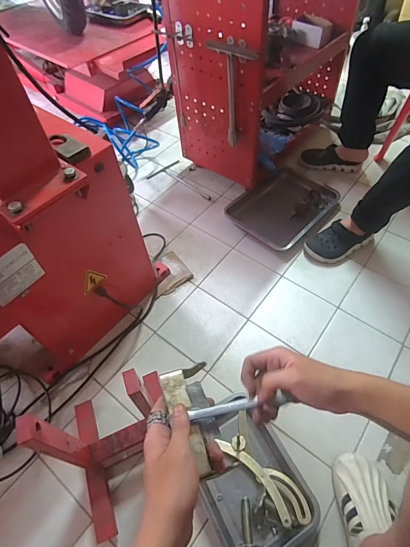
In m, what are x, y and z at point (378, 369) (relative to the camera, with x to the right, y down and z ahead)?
(0.496, 0.271, 0.935)

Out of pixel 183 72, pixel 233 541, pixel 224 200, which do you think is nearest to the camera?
pixel 233 541

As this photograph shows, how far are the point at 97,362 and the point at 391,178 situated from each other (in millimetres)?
1032

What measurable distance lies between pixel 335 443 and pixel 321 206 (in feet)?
2.813

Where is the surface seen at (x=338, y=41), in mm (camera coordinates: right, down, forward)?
(614, -1062, 1457)

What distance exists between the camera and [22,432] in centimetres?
51.2

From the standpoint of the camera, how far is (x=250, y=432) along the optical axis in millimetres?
850

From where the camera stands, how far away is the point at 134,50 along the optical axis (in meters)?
1.635

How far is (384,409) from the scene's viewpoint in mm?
351

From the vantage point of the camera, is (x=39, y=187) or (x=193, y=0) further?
(x=193, y=0)

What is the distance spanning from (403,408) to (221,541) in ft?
1.944

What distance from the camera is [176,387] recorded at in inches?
16.72

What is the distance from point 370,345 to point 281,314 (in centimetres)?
27.2

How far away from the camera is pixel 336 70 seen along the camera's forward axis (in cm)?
156.2

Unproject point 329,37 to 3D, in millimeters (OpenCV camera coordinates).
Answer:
(566, -1074, 1453)

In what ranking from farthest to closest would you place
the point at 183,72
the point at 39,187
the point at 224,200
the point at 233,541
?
the point at 224,200 > the point at 183,72 > the point at 233,541 > the point at 39,187

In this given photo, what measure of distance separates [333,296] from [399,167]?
17.16 inches

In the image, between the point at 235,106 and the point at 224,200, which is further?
the point at 224,200

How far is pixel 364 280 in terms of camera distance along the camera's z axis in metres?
1.105

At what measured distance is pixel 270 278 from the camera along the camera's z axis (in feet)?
3.738

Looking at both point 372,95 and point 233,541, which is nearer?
point 233,541

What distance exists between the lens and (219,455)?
0.380 m

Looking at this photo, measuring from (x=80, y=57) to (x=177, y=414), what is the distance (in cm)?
180.5
